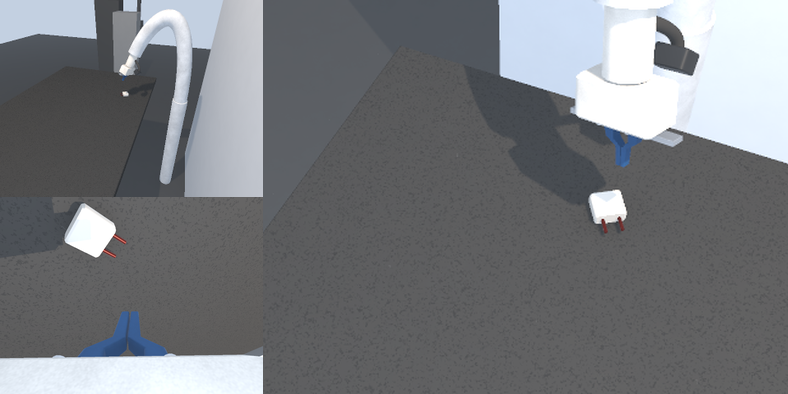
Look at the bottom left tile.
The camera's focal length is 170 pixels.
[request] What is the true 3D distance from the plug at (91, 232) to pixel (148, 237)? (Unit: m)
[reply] Looks like 0.066 meters.
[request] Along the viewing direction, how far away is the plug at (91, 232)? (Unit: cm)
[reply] Approximately 15.4 centimeters.
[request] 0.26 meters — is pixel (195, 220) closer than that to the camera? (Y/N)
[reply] Y.
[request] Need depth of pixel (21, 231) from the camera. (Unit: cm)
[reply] Close to 16.1 centimeters.
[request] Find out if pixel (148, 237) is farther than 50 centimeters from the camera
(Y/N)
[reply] N.
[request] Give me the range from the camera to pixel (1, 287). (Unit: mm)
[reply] 195 millimeters or so.
